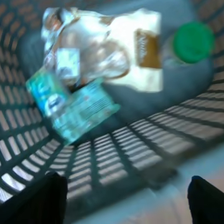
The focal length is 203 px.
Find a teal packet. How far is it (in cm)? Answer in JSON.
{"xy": [73, 106], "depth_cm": 36.8}
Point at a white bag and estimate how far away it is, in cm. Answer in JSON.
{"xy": [113, 46], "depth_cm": 36.6}
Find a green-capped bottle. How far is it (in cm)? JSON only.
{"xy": [193, 40], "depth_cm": 33.4}
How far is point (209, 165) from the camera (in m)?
0.169
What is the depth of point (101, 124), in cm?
38.8
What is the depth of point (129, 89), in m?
0.401
